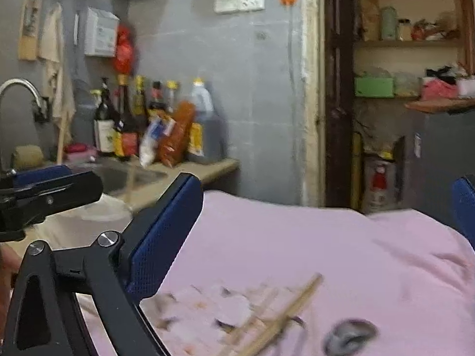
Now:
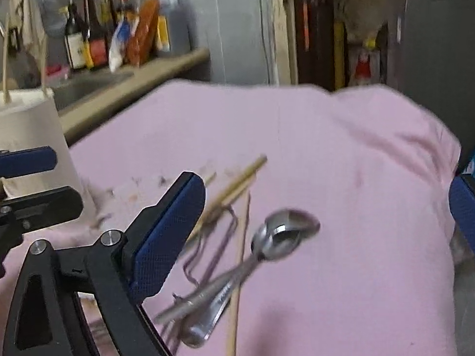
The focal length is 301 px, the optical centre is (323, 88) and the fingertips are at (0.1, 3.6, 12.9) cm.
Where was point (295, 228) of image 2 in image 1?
[360, 334]
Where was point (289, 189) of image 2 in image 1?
[347, 302]
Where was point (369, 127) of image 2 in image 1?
[407, 247]
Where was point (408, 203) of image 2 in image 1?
[448, 310]
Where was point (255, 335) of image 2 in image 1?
out of view
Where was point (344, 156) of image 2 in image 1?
[389, 273]
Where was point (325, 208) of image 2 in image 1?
[380, 317]
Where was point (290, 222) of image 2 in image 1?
[355, 329]
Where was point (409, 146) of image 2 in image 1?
[443, 262]
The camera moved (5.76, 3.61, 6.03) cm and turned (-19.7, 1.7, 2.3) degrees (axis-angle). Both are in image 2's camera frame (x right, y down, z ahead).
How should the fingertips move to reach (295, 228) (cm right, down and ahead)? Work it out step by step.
Same point in image 1: (360, 334)
Lens distortion: too large to triangulate
Depth by eye ≈ 21.4 cm
Right of the camera ≈ -2.2 cm
Down from the camera ≈ 10.8 cm
From the fingertips = (right, down, depth) - fingertips = (-2.2, 10.8, 21.4) - (0.1, 3.6, 12.9) = (-2.3, 7.2, 8.5) cm
Is that point where the fingertips would close? no
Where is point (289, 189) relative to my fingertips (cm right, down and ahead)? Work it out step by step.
Same point in image 1: (347, 302)
Lens distortion: too large to triangulate
Depth by eye ≈ 27.6 cm
Right of the camera ≈ -3.2 cm
Down from the camera ≈ 9.7 cm
From the fingertips = (right, down, depth) - fingertips = (-3.2, 9.7, 27.6) - (0.1, 3.6, 12.9) = (-3.3, 6.1, 14.7) cm
Is that point where the fingertips would close? no
